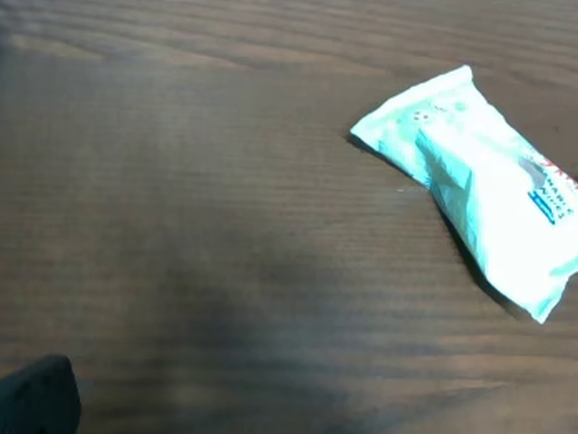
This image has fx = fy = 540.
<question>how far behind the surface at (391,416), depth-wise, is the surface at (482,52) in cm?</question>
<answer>approximately 13.1 cm</answer>
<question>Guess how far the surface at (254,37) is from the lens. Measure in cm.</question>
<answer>approximately 30.9 cm</answer>
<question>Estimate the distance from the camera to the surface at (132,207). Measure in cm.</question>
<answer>approximately 23.7 cm</answer>
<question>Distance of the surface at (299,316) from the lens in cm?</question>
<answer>approximately 21.9 cm</answer>
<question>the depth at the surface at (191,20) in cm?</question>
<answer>approximately 30.9 cm</answer>
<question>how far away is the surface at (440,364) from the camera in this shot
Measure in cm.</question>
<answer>approximately 21.5 cm</answer>
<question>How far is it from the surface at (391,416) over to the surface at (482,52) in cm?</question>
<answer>approximately 23.9 cm</answer>
